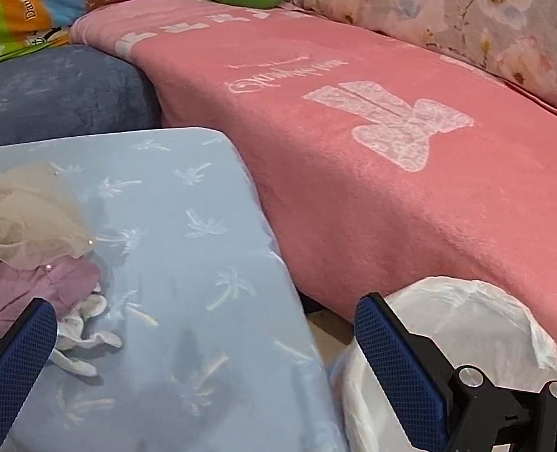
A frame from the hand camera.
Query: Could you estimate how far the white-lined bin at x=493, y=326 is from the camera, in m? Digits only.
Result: 0.339
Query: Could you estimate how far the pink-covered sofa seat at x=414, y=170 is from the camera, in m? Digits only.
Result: 0.425
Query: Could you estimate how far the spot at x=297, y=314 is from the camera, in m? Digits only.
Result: 0.314
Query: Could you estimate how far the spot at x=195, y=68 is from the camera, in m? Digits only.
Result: 0.600
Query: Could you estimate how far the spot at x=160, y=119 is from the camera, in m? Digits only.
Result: 0.809
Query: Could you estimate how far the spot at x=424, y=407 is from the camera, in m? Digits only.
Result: 0.078
